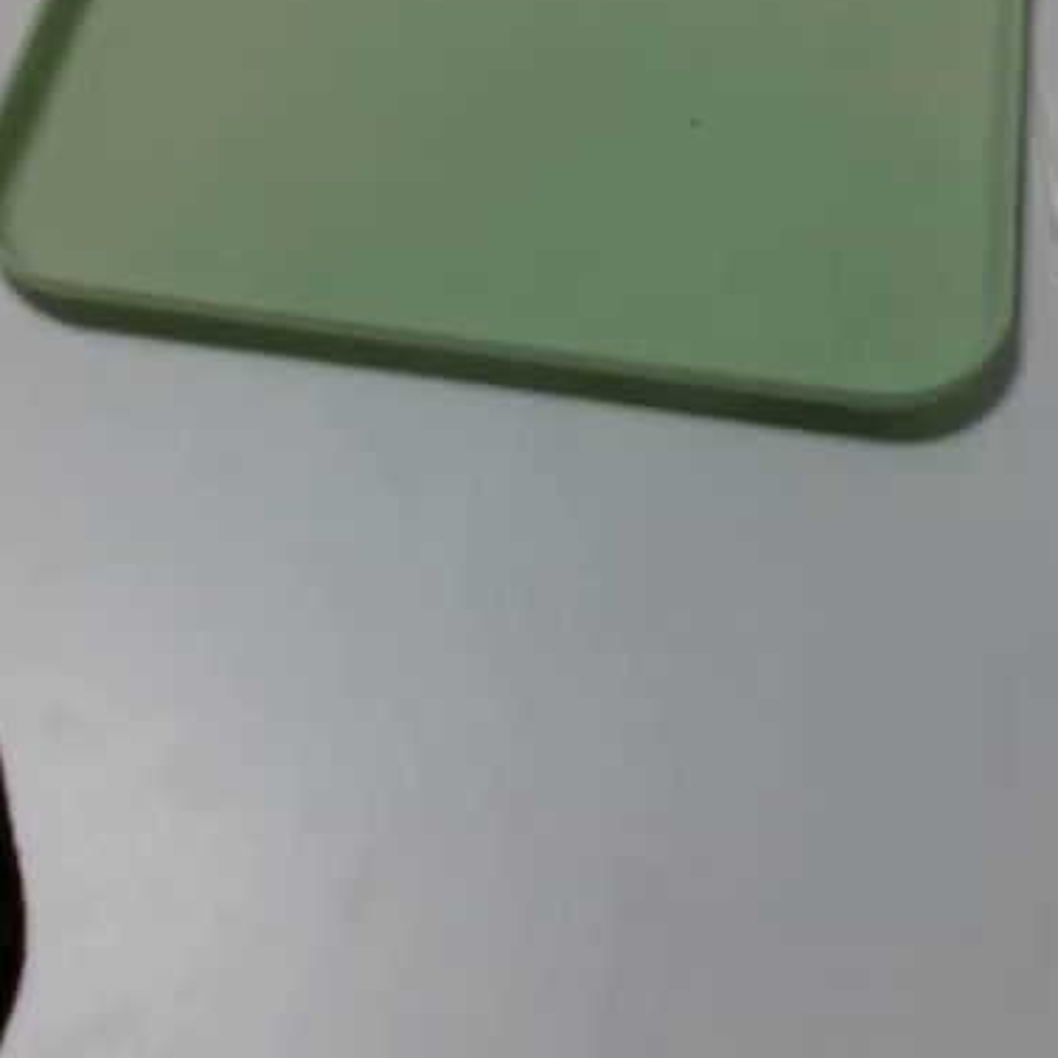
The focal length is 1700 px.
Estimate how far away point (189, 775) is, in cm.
35.1
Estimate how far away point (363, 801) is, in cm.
34.9
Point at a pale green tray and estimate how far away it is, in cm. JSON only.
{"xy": [571, 49], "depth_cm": 45.3}
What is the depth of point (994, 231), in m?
0.43
